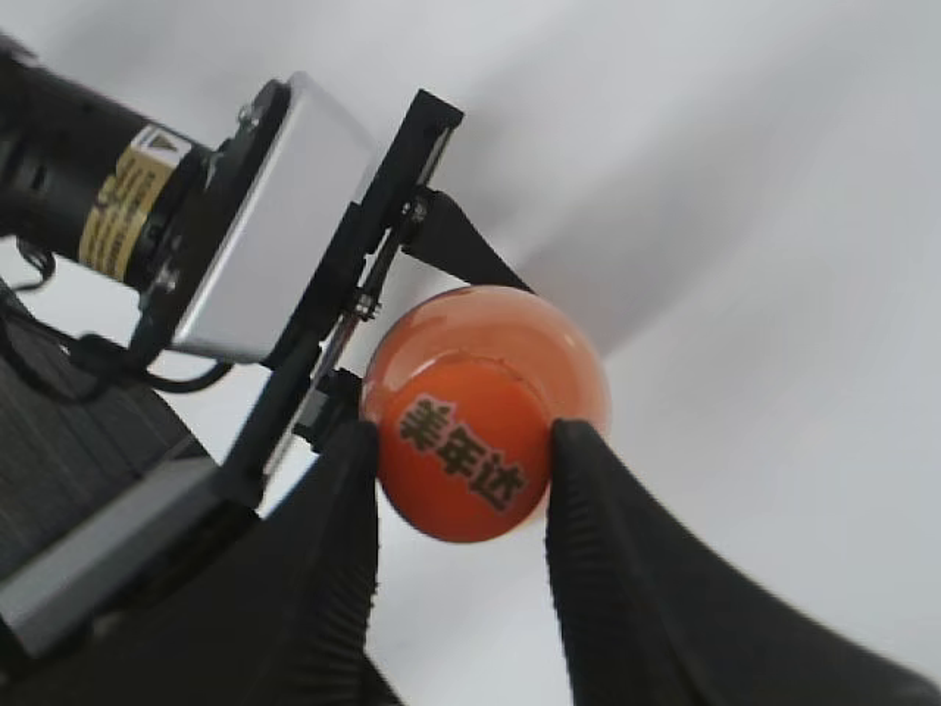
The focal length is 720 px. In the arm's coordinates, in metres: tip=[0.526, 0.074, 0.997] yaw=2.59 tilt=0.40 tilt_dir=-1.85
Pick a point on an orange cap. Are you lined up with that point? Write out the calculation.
Orange cap: at (463, 458)
Spot straight below the gripper: (467, 477)
Gap right in the image ≈ 0.000 m
Gap up in the image ≈ 0.006 m
Image right, in the arm's axes = (cos(yaw), sin(yaw)) = (cos(2.59), sin(2.59)) = (-0.852, 0.524)
Image up, in the arm's axes = (-sin(yaw), cos(yaw)) = (-0.524, -0.852)
Move = gap right × image right + gap up × image up = 0.000 × (-0.852, 0.524) + 0.006 × (-0.524, -0.852) = (-0.003, -0.005) m
Target = tip + move = (0.526, 0.074) + (-0.003, -0.005) = (0.523, 0.069) m
Distance to move = √((-0.003)² + (-0.005)²) = 0.006 m
Lined up (within 0.02 m)? 0.006 < 0.02, so yes
